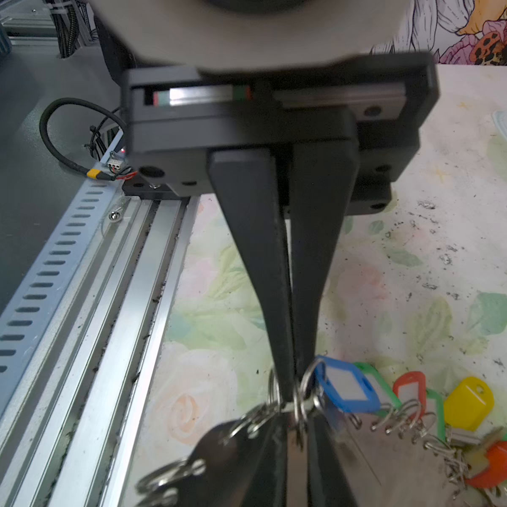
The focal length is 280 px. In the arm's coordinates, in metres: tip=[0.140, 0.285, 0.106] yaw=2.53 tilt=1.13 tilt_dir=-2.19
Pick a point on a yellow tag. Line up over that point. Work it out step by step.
Yellow tag: at (469, 404)
Spot straight below the gripper: (292, 430)
Offset right in the picture ≈ 0.117 m
Offset up in the picture ≈ 0.030 m
Picture right, in the arm's axes = (cos(yaw), sin(yaw)) = (cos(2.53), sin(2.53)) = (-0.819, 0.574)
Picture up, in the arm's axes = (-sin(yaw), cos(yaw)) = (-0.574, -0.819)
Move = offset right × picture right + offset up × picture up = 0.117 × (-0.819, 0.574) + 0.030 × (-0.574, -0.819) = (-0.113, 0.043) m
New position = tip + move = (0.140, 0.285) + (-0.113, 0.043) = (0.027, 0.328) m
Distance to move = √((-0.113)² + 0.043²) = 0.121 m
Lined up before moving (within 0.02 m)? 0.121 ≥ 0.02, so no
